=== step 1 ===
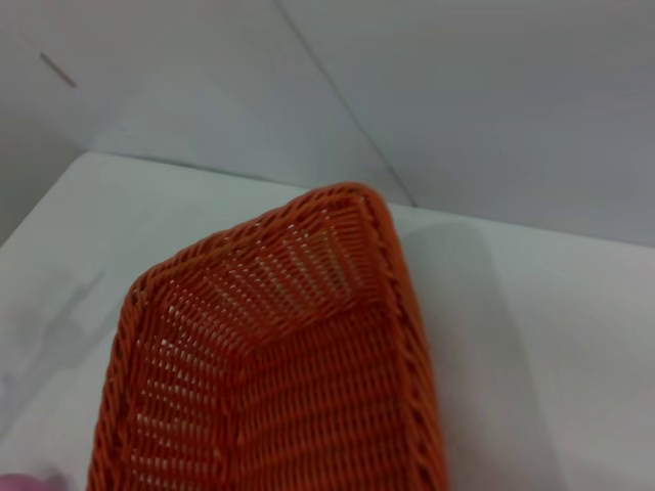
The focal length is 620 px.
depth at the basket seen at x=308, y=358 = 443 millimeters
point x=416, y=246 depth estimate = 466 millimeters
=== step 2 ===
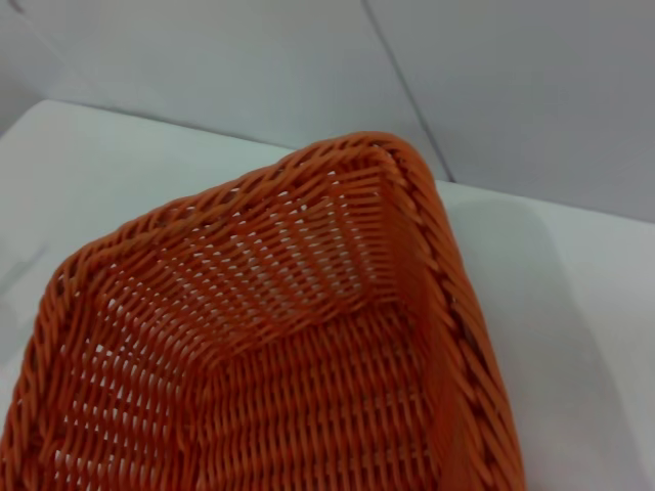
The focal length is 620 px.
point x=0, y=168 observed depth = 677 millimeters
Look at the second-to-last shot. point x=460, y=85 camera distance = 324 millimeters
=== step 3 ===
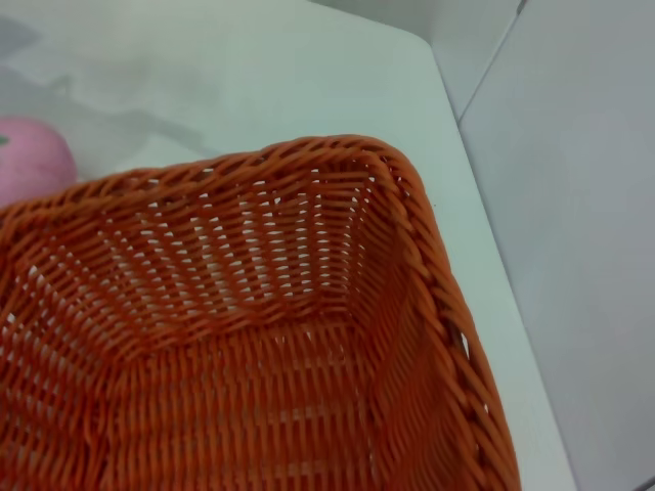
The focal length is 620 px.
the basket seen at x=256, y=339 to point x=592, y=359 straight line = 202 millimeters
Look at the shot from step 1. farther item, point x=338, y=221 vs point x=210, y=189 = Point x=210, y=189
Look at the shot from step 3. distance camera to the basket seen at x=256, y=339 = 365 millimeters
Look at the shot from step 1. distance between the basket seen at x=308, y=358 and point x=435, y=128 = 185 millimeters
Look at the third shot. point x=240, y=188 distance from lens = 289 millimeters
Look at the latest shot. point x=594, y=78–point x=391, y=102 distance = 241 millimeters
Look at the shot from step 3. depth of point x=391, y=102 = 631 millimeters
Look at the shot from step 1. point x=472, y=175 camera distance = 399 millimeters
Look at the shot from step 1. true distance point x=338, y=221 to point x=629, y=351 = 184 millimeters
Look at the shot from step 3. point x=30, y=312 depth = 283 millimeters
